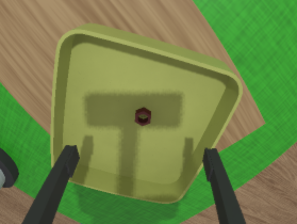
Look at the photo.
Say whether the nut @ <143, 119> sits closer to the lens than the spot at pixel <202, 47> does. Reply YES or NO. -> NO
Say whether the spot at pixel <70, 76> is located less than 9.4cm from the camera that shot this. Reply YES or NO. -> NO
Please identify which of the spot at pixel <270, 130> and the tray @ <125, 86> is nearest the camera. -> The tray @ <125, 86>
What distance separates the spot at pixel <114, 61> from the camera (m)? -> 0.191m
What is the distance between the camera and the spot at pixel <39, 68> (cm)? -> 20.0cm
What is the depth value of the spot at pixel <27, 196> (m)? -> 1.631m
